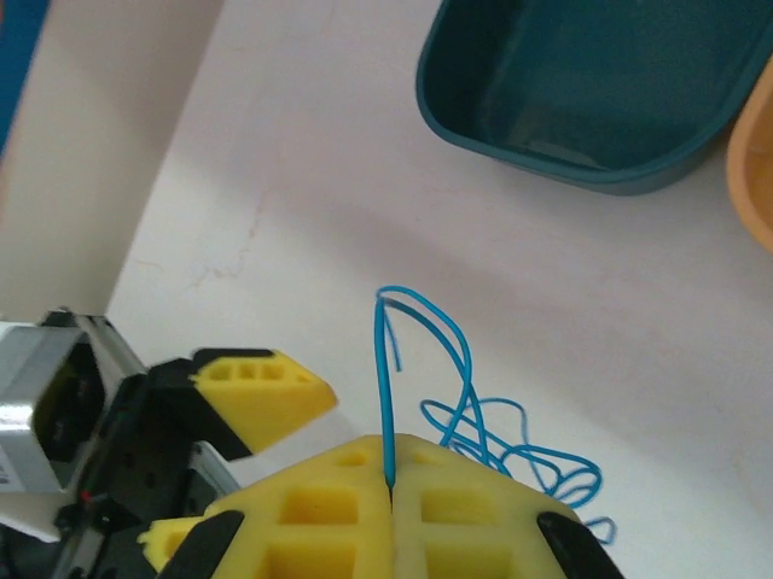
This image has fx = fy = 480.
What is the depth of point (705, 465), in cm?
22.8
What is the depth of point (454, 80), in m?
0.291
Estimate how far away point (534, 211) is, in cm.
29.2
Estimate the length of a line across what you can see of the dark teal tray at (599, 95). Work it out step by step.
Real size ≈ 15.3 cm
Edge pixels: (418, 97), (745, 97)
Size in pixels = 745 − 418 = 327 px
